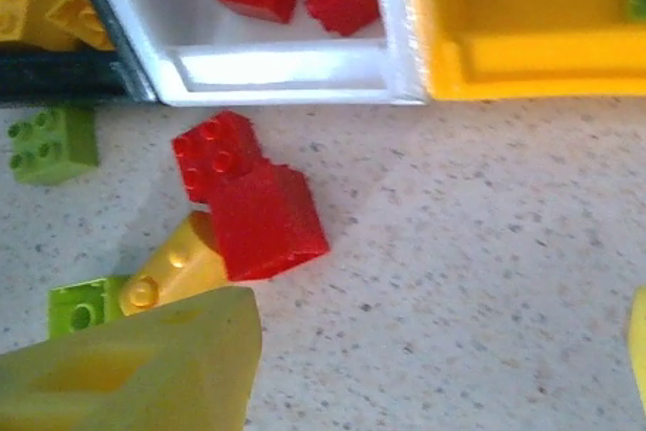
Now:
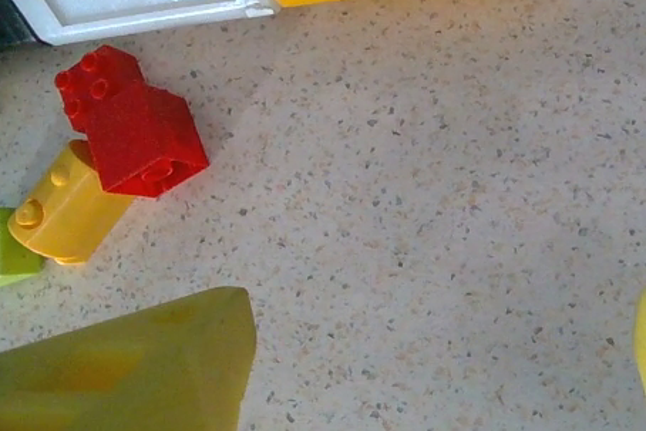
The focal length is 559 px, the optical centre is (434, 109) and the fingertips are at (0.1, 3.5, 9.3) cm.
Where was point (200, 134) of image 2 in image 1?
[320, 215]
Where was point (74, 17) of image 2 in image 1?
[203, 85]
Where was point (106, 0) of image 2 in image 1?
[240, 72]
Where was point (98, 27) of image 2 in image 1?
[228, 97]
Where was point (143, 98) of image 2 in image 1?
[270, 181]
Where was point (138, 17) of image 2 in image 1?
[273, 93]
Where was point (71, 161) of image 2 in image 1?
[192, 241]
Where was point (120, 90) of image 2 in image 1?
[246, 169]
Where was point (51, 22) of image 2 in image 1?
[177, 86]
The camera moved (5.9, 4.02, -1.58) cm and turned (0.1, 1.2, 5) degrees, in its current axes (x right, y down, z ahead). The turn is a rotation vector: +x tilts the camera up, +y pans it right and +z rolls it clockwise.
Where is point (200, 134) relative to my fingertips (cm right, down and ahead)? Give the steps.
In image 1: (320, 215)
Lens distortion: small
Corrected for the turn = (320, 215) rotated by (-0.1, -1.2, -5) degrees = (318, 227)
Shift in x = 318 - 200 = 118 px
Pixels from centre = 318 - 434 = -116 px
Depth = (focal length * move right - pixels from centre * move ahead) / shift = (559 * 5.9 - (-116) * (-1.58)) / 118 = (3298.1 - 183.28) / 118 = 3114.82 / 118 = 26.4 cm
Right of the camera = (x - centre x) * depth / focal length = (200 - 434) * 26.4 / 559 = -11.1 cm
Down from the camera = (y - centre y) * depth / focal length = (134 - 109) * 26.4 / 559 = 1.2 cm
From the fingertips = (right, down, depth) - fingertips = (-11.1, 1.2, 26.4) - (0.1, 3.5, 9.3) = (-11.2, -2.3, 17.1) cm
Between the fingers? no
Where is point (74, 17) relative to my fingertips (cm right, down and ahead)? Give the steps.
In image 1: (203, 85)
Lens distortion: small
Corrected for the turn = (203, 85) rotated by (-0.1, -1.2, -5) degrees = (188, 107)
Shift in x = 188 - 74 = 114 px
Pixels from centre = 188 - 434 = -246 px
Depth = (focal length * move right - pixels from centre * move ahead) / shift = (559 * 5.9 - (-246) * (-1.58)) / 114 = (3298.1 - 388.68) / 114 = 2909.42 / 114 = 25.5 cm
Right of the camera ≈ -16.6 cm
Down from the camera ≈ -4.2 cm
From the fingertips = (right, down, depth) - fingertips = (-16.6, -4.2, 25.5) - (0.1, 3.5, 9.3) = (-16.7, -7.7, 16.2) cm
Between the fingers? no
